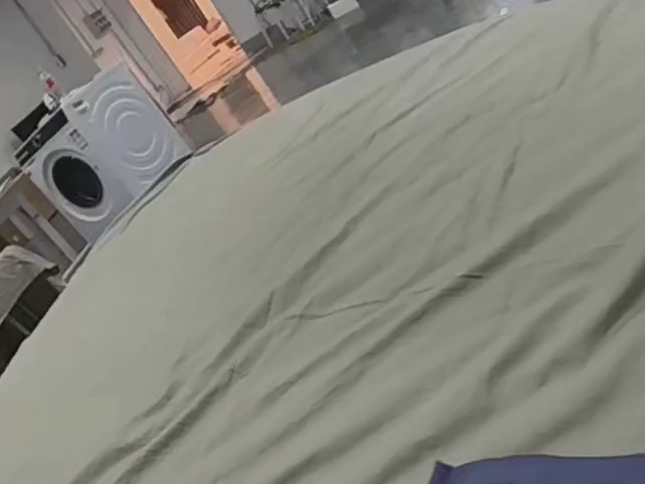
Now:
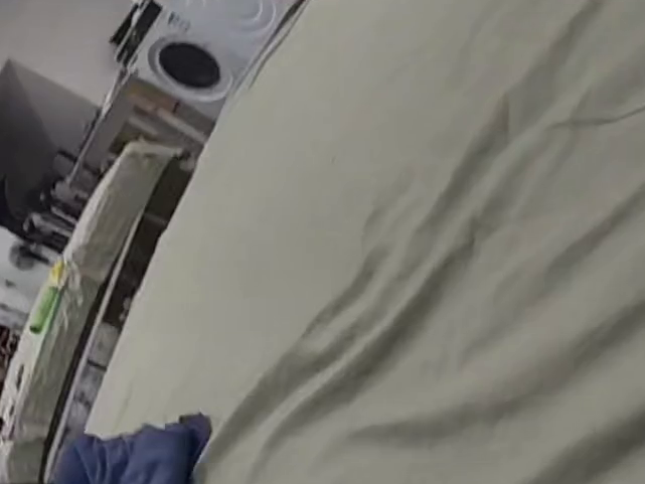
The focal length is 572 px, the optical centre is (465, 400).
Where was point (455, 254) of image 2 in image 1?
[218, 389]
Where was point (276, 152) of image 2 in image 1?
[129, 296]
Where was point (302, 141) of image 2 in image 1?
[150, 293]
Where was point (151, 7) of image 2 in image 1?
[58, 117]
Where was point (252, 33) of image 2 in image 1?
[138, 168]
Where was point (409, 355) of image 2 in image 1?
[180, 446]
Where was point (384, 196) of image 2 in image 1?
[190, 347]
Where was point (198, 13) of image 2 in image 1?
[97, 135]
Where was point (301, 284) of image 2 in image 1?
[126, 398]
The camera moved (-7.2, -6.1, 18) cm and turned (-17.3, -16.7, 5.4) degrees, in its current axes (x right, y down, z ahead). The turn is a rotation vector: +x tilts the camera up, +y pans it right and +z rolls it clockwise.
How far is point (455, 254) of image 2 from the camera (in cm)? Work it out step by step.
Match in image 1: (218, 389)
Lens distortion: too large to triangulate
Estimated depth ≈ 29.5 cm
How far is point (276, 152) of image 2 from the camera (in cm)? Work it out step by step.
Match in image 1: (129, 296)
Lens distortion: too large to triangulate
Estimated depth ≈ 60.2 cm
